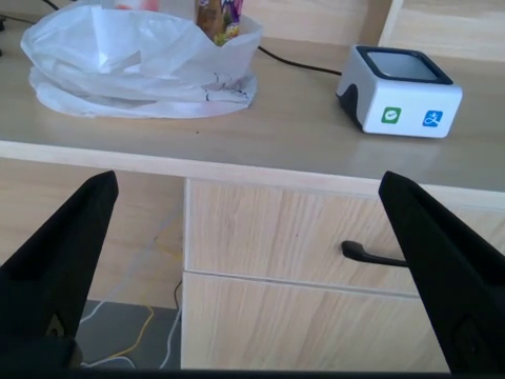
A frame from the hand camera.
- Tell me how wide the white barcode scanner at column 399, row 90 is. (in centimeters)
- Something like 13.2 centimeters.
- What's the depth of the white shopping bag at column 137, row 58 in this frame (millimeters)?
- That's 270 millimeters.
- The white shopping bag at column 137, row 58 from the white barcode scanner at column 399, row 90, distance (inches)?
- Somewhere around 10.1 inches.
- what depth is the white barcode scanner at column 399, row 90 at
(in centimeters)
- 34.6 centimeters.
